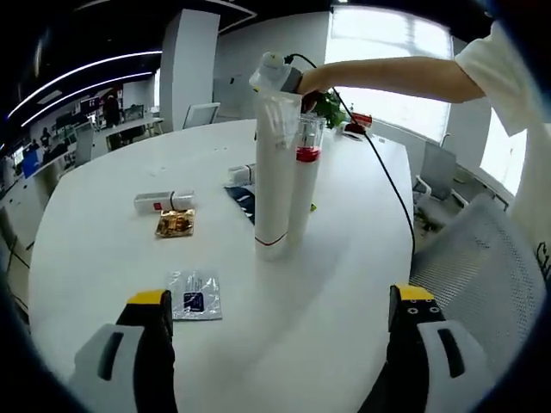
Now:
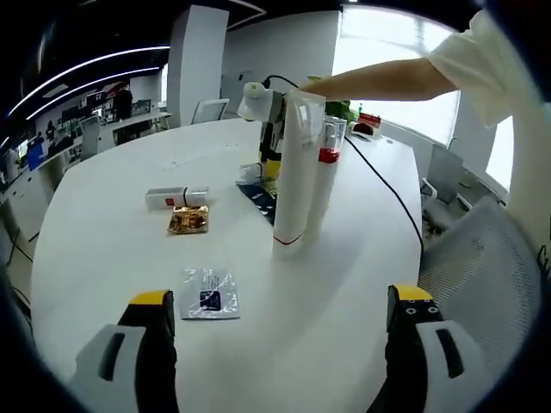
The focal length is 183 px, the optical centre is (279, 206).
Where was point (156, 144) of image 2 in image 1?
[147, 150]
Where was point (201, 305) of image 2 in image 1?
[185, 306]
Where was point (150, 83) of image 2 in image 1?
[142, 89]
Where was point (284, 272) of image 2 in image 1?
[267, 273]
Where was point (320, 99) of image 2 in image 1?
[295, 98]
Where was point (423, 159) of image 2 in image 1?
[416, 157]
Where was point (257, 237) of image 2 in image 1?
[242, 238]
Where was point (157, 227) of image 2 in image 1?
[145, 231]
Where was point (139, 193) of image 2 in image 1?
[128, 197]
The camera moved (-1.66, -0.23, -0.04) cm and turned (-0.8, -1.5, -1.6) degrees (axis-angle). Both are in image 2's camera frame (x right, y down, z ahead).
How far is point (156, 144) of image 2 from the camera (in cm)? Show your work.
In image 1: (147, 150)
Lens distortion: too large to triangulate
Depth by eye: about 58.4 cm
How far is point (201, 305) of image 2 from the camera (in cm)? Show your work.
In image 1: (185, 306)
Lens distortion: too large to triangulate
Depth by eye: about 15.7 cm
